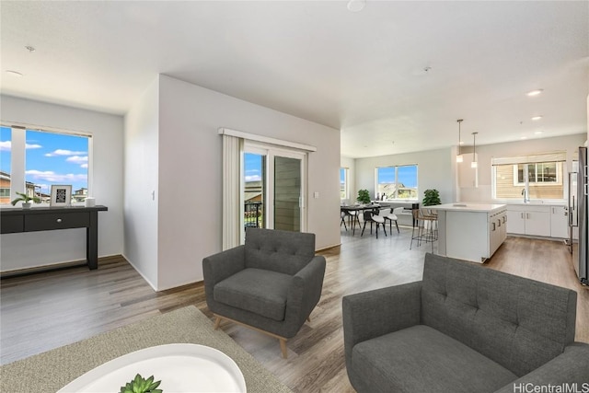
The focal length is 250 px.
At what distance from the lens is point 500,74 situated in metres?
3.07

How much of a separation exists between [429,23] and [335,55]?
0.88m

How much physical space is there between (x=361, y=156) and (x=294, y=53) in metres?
7.71

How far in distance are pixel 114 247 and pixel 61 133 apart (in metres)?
2.13

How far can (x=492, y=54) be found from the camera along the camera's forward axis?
104 inches

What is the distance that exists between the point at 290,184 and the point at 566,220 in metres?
6.82

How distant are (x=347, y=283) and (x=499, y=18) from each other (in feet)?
10.4

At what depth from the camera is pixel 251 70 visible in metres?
3.00

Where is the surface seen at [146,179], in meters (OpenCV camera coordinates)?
(-2.05, -0.23, 3.51)

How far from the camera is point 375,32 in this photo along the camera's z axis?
7.46ft

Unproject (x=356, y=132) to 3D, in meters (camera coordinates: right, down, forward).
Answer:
(1.50, -1.55, 6.10)

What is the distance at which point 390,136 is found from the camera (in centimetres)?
653

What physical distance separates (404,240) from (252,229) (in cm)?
502

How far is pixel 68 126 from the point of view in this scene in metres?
4.26

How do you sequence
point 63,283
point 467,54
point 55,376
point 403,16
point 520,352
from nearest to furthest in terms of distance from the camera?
point 520,352
point 55,376
point 403,16
point 467,54
point 63,283

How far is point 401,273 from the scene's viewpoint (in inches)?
154

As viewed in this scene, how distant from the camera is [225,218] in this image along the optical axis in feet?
12.0

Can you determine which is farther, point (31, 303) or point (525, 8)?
point (31, 303)

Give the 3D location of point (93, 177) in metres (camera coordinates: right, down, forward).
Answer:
(-3.60, -0.35, 4.52)

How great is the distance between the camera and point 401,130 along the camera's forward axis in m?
5.89

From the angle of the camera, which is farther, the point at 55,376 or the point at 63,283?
the point at 63,283

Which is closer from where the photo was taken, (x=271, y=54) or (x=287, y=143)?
(x=271, y=54)

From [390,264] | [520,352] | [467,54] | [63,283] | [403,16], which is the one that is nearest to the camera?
[520,352]
